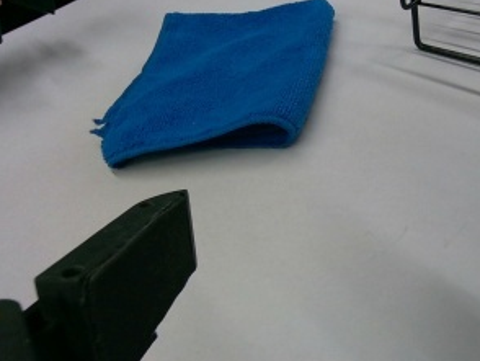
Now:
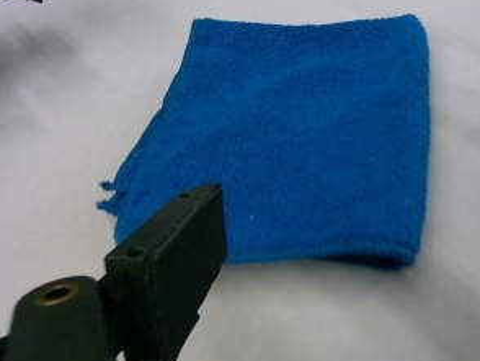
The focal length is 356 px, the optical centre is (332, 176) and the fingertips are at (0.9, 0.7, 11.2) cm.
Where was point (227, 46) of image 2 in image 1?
[190, 30]
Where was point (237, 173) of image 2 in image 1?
[187, 101]
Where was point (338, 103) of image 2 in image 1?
[263, 55]
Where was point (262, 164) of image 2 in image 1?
[205, 94]
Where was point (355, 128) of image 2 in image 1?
[270, 67]
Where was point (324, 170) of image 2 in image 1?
[246, 93]
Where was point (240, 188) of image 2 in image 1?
[189, 108]
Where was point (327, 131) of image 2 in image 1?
[252, 72]
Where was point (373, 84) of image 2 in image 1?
[287, 40]
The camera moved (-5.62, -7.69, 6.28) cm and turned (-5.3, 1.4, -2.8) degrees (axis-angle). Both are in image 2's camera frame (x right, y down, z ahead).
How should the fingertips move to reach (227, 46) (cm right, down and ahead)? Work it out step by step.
In image 1: (190, 30)
Lens distortion: small
With the camera's turn undone = (190, 30) rotated by (5.3, -1.4, 2.8) degrees = (182, -19)
Shift in y = -19 − 46 = -65 px
Pixels from centre = -19 − 176 = -195 px
Depth = (focal length × move down − pixels from centre × move ahead) ÷ shift = (356 × (-7.69) − (-195) × 6.28) ÷ (-65) = (-2737.64 − (-1224.6)) ÷ (-65) = -1513.04 ÷ (-65) = 23.3 cm
Right of the camera = (x − centre x) × depth ÷ focal length = (227 − 332) × 23.3 ÷ 356 = -6.9 cm
Down from the camera = (y − centre y) × depth ÷ focal length = (46 − 176) × 23.3 ÷ 356 = -8.5 cm
Offset = (right, down, depth) − fingertips = (-6.9, -8.5, 23.3) − (0.9, 0.7, 11.2) = (-7.8, -9.2, 12.1) cm
If I closed now, would that point be between the fingertips? no
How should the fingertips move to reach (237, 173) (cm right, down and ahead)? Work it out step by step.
In image 1: (187, 101)
Lens distortion: small
With the camera's turn undone = (187, 101) rotated by (5.3, -1.4, 2.8) degrees = (178, 57)
Shift in y = 57 − 173 = -116 px
Pixels from centre = 57 − 176 = -119 px
Depth = (focal length × move down − pixels from centre × move ahead) ÷ shift = (356 × (-7.69) − (-119) × 6.28) ÷ (-116) = (-2737.64 − (-747.32)) ÷ (-116) = -1990.32 ÷ (-116) = 17.2 cm
Right of the camera = (x − centre x) × depth ÷ focal length = (237 − 332) × 17.2 ÷ 356 = -4.6 cm
Down from the camera = (y − centre y) × depth ÷ focal length = (173 − 176) × 17.2 ÷ 356 = -0.1 cm
Offset = (right, down, depth) − fingertips = (-4.6, -0.1, 17.2) − (0.9, 0.7, 11.2) = (-5.5, -0.8, 6.0) cm
If I closed now, would that point be between the fingertips? no
